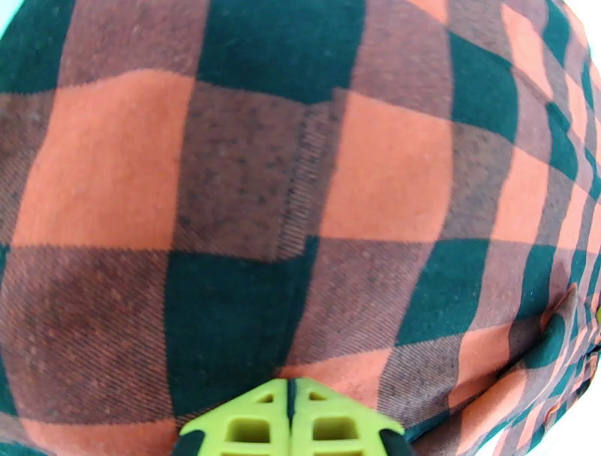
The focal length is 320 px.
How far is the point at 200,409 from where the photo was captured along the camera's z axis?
82 millimetres

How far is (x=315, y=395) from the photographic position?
0.254ft

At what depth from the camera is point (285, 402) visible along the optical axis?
74mm

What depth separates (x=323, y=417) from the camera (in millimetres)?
67

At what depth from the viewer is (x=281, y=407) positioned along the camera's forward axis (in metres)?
0.071

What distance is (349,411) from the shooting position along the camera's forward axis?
0.068 meters

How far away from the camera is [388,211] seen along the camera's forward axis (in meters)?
0.096

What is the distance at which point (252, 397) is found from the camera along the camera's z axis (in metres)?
0.076
